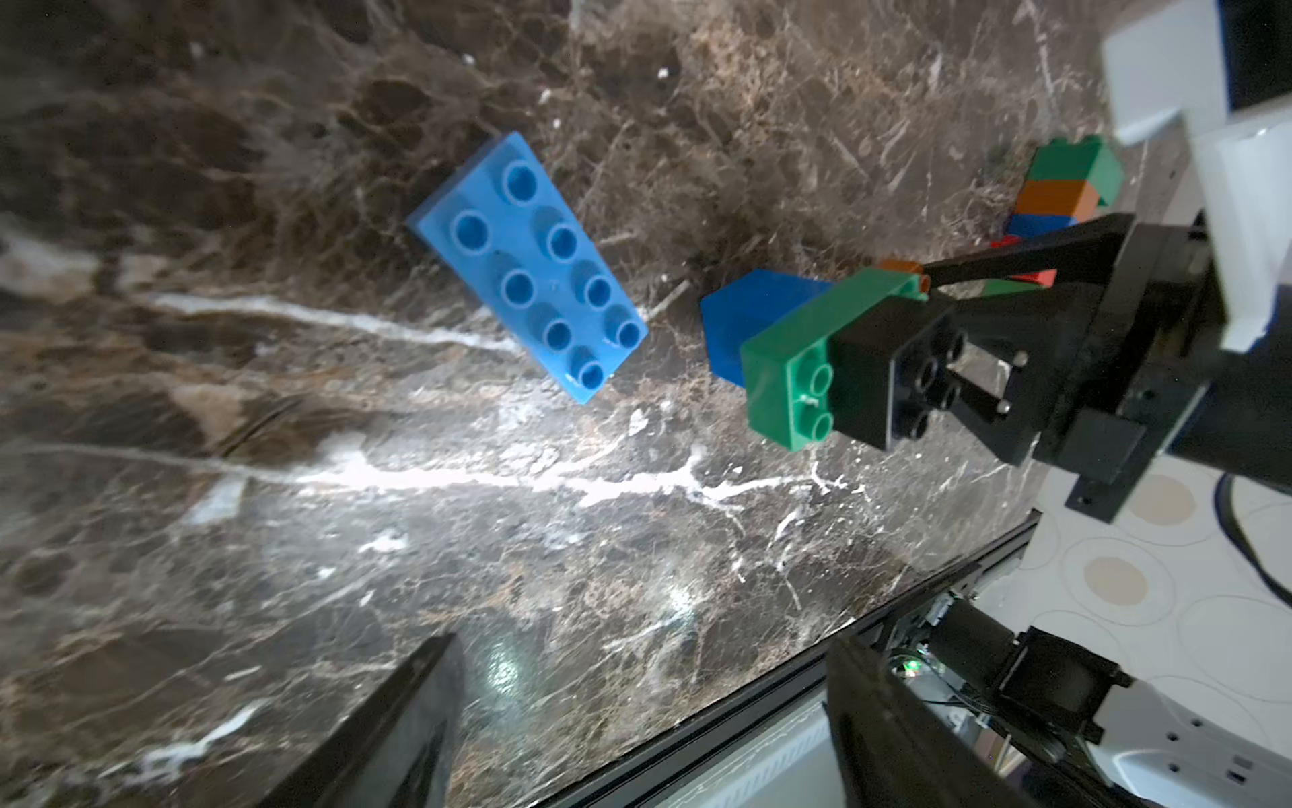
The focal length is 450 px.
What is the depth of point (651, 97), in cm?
14.0
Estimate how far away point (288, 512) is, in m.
0.123
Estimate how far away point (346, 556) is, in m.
0.135
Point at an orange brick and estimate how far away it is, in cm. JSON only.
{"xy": [1052, 197], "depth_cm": 28.1}
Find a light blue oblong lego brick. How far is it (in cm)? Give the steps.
Position in the image: (495, 220)
Edge pixels: (493, 312), (581, 228)
Span in pixels = √((581 - 493)² + (312 - 228)²) = 122 px
True span ≈ 3.0 cm
Distance from the camera = focal length · true span / span in pixels = 450 · 3.0 / 122 = 11.1 cm
